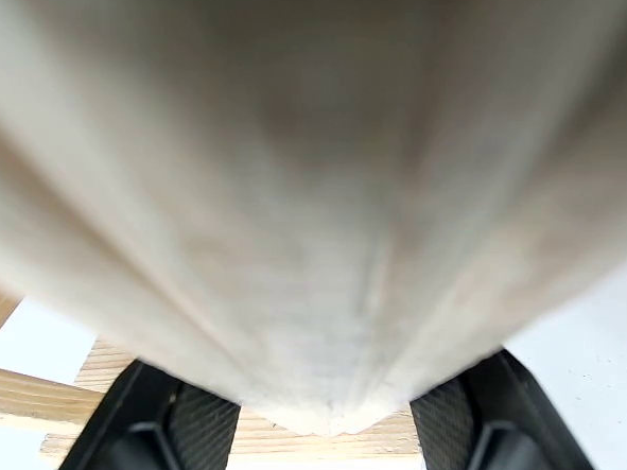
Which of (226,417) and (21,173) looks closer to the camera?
(21,173)

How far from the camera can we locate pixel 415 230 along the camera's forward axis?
0.139 feet

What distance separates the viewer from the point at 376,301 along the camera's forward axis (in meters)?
0.05

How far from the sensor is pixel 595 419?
0.18 m

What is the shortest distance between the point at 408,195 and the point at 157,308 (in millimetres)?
44

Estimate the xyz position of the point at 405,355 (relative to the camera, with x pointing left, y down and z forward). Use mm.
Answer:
(-17, 23, 59)

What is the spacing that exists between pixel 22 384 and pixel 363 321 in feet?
0.57

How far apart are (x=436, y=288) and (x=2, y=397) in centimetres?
18.7

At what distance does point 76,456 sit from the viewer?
0.150 ft

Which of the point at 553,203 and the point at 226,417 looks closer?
the point at 553,203

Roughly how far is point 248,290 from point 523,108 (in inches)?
1.72

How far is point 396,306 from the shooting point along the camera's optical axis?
5.2 centimetres

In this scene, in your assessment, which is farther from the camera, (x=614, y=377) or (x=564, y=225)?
(x=614, y=377)

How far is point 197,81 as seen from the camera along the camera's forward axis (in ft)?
0.12

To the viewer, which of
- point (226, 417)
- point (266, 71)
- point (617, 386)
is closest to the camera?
point (266, 71)

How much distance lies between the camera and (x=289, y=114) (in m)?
0.04

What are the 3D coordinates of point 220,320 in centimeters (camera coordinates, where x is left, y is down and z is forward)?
(1.7, 1.5, 5.7)

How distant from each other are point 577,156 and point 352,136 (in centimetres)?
2.8

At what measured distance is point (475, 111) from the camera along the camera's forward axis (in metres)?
0.04

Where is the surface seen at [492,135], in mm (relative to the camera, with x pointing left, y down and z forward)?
(-20, -11, 37)

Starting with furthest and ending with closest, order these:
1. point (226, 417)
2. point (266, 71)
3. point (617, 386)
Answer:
point (617, 386), point (226, 417), point (266, 71)

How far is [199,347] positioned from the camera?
0.06 meters
